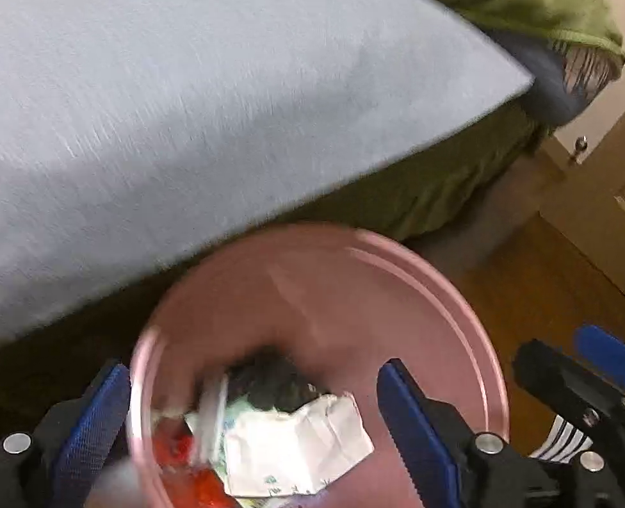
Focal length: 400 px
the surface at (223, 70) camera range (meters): 0.175
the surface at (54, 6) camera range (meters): 0.174
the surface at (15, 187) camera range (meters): 0.112
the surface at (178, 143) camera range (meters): 0.153
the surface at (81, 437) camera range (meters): 0.071
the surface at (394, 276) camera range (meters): 0.297
